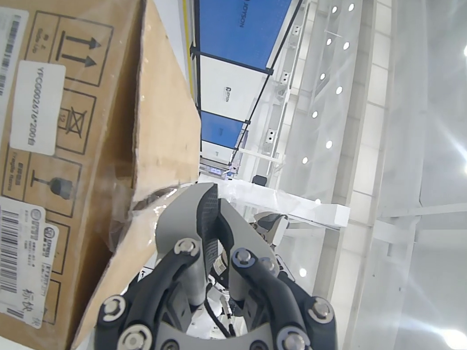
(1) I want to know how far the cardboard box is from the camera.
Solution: 13.5 cm.
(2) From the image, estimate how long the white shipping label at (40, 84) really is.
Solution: 5.0 cm.
